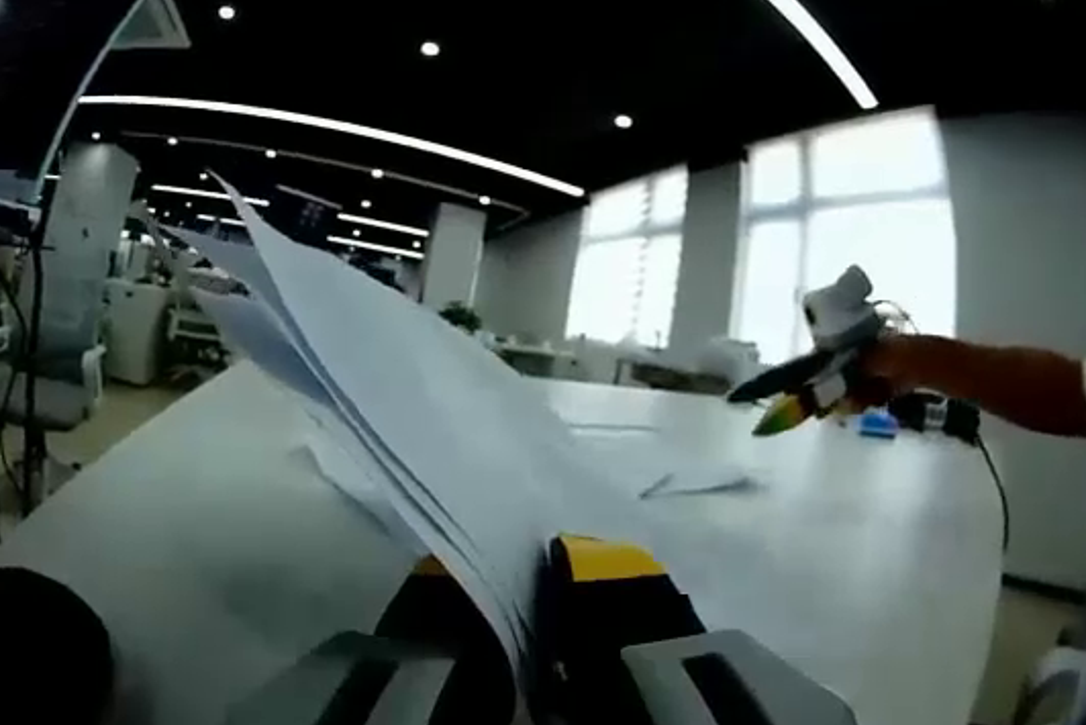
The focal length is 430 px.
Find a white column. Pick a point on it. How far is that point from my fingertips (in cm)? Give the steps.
Where the fingertips would meet: at (521, 499), depth ≈ 12.4 cm
White column: at (456, 239), depth ≈ 587.1 cm
Ahead = object depth − fingertip depth = 587.1 − 12.4 = 574.7 cm
Right of the fingertips ≈ -102.2 cm
Down from the fingertips ≈ -136.5 cm
Straight-line distance = √(ahead² + right² + down²) = √(574.7² + (-102.2)² + (-136.5)²) = 599.5 cm
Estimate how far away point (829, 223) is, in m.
2.322
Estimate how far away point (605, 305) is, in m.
4.512
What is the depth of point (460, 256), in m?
5.906
